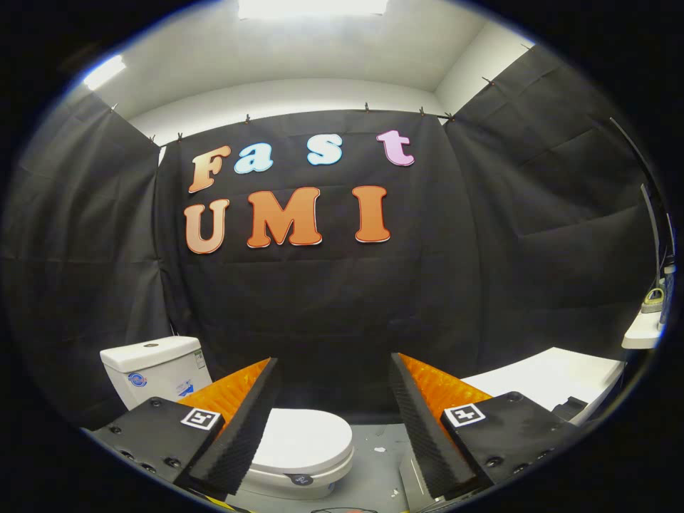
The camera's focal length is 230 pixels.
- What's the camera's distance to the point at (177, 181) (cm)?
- ~136.1 centimeters
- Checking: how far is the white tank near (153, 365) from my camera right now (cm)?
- ~40.7 centimeters
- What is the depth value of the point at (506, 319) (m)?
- ~1.068 meters
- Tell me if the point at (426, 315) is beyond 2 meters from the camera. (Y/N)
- N
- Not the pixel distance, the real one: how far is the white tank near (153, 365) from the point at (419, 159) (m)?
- ~1.697 meters
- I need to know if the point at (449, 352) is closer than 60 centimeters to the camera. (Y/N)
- N
